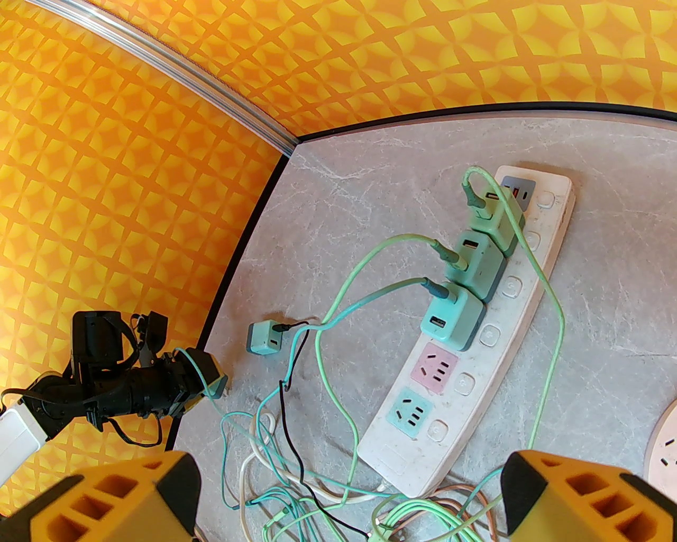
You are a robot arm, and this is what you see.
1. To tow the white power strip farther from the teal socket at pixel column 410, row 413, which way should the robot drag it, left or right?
right
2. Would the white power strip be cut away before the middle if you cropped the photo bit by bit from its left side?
no
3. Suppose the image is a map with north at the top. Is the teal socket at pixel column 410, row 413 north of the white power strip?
no
